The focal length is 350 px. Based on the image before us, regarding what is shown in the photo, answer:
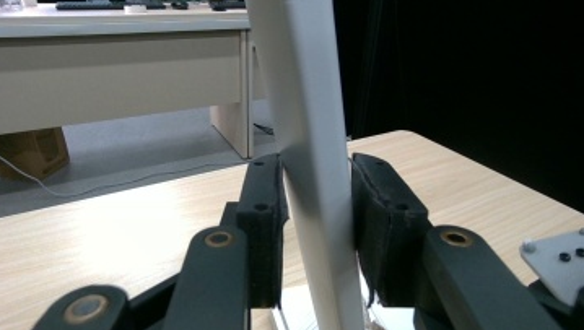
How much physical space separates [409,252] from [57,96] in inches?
63.64

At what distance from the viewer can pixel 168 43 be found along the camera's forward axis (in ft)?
4.757

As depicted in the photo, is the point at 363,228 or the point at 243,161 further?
the point at 243,161

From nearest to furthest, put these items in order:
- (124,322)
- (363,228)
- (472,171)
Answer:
(124,322) → (363,228) → (472,171)

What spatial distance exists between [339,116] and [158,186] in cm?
44.5

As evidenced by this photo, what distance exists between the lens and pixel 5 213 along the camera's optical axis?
1.423m

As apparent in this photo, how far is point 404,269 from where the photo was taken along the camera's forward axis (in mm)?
79

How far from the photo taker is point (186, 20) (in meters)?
1.430

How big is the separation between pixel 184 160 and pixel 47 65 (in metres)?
0.773

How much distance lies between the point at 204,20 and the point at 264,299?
5.115ft

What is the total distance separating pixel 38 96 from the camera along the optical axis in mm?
1327

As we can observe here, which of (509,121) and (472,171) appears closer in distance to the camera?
(472,171)

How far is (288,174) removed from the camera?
0.107 meters

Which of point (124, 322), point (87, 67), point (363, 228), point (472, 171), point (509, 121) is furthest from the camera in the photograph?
point (87, 67)

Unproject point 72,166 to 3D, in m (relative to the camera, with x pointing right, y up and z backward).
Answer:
(-1.125, -0.009, -1.785)

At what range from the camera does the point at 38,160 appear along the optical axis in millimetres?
1621

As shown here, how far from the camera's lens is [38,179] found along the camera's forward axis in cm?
164.9

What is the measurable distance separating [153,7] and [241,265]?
1744mm

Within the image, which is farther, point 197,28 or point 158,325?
point 197,28

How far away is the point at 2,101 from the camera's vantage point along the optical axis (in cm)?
128.5

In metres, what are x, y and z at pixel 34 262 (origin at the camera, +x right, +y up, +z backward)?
(-0.256, -0.098, -0.348)

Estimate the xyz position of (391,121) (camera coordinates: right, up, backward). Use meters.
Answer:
(0.443, 0.196, -1.577)

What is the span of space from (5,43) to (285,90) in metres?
1.560
